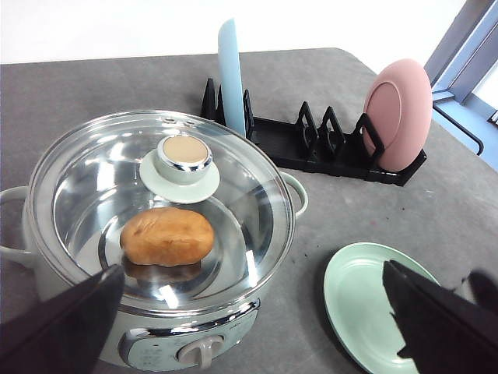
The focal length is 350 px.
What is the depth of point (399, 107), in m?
0.585
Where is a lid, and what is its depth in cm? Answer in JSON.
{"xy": [89, 188], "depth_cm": 37.7}
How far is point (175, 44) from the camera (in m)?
0.789
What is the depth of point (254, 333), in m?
0.414
